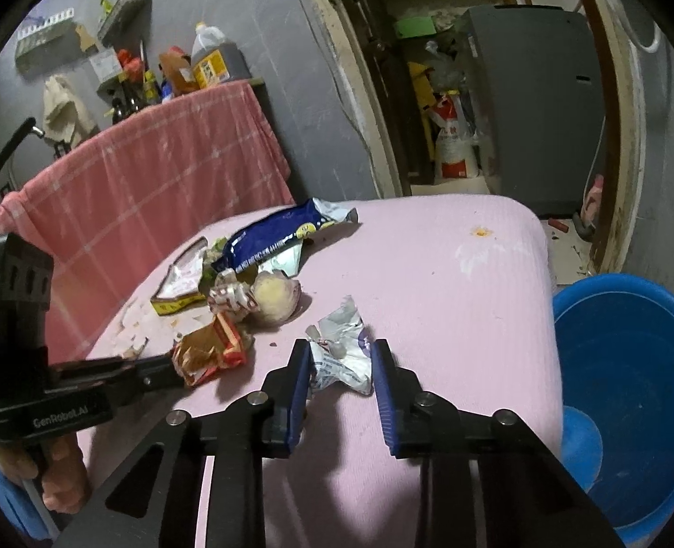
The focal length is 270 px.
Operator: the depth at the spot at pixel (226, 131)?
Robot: The depth is 478 mm.
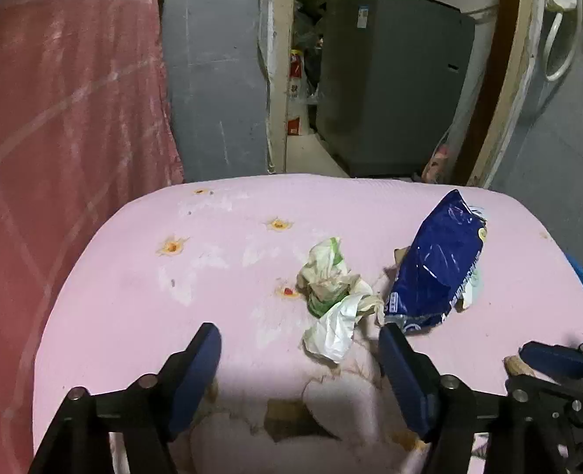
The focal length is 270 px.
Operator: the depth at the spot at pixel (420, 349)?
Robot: The depth is 120 mm.
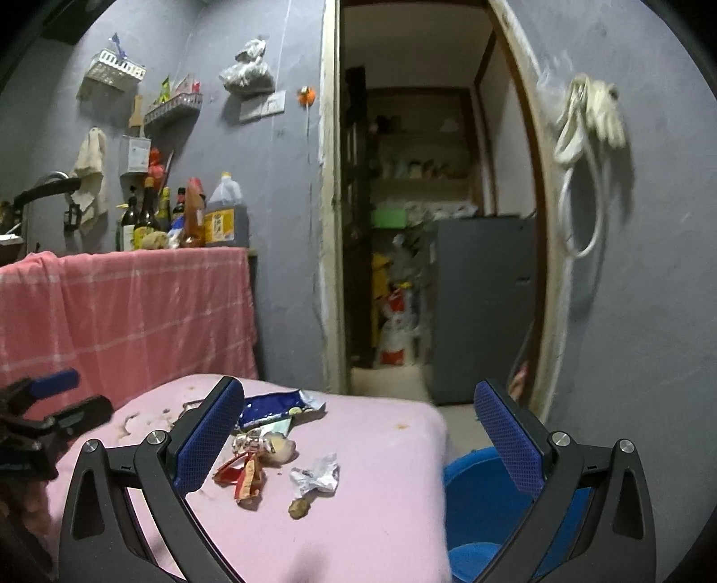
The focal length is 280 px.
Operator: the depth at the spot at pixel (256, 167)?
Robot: The depth is 770 mm.
